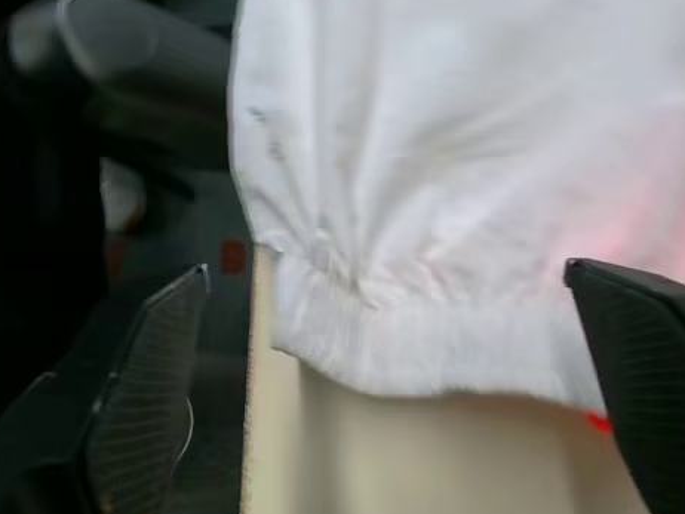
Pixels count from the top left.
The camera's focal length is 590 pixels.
- Point column 399, row 326 is how far from the camera?
[1] 5.1 in
[2] 3.0 in
- [1]
- I want the one farther from the camera, point column 341, row 489 or point column 576, row 291.
[1] point column 341, row 489
[2] point column 576, row 291
- [1]
- Determine the distance from point column 576, row 291 to point column 341, row 489.
[1] 3.2 in
[2] 1.2 in
[3] 2.0 in
- [1]
- How far does the camera sit from point column 110, row 433?
[1] 1.4 in
[2] 8.0 in
[3] 4.5 in
[4] 2.5 in
- [4]
- Point column 601, row 369 and point column 444, row 196: which one is nearer to the camera?
[1] point column 444, row 196
[2] point column 601, row 369
- [2]
- Camera-to-point column 636, row 424 range?
[1] 3.2 in
[2] 2.0 in
- [1]
- Straight-line distance, point column 444, row 196 to point column 110, row 433?
[1] 4.0 in
[2] 8.0 in
[3] 2.0 in
[4] 15.8 in
- [1]
